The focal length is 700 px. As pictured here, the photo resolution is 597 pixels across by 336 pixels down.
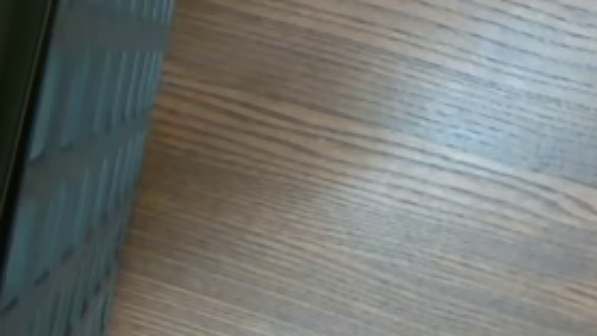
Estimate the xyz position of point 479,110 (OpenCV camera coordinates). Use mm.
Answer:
(96, -30, 366)

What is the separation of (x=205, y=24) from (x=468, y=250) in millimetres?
185

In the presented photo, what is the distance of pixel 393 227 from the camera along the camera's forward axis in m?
0.377

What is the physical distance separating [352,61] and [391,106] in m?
0.031

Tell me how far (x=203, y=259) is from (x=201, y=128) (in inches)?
2.82

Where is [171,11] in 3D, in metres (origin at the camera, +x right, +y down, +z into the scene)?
(-0.064, -0.079, 0.355)

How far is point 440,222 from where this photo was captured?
0.375 meters

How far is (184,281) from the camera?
1.271 ft

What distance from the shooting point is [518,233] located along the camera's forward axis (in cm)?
37.3

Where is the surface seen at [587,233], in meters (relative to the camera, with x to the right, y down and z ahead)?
(0.156, 0.035, 0.371)

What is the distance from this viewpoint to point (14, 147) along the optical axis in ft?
0.339

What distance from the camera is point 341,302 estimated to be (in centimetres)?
38.4

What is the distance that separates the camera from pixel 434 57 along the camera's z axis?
1.191 feet

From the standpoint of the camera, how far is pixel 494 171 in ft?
1.212

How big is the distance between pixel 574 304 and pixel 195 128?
0.743 feet

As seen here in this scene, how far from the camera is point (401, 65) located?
364mm
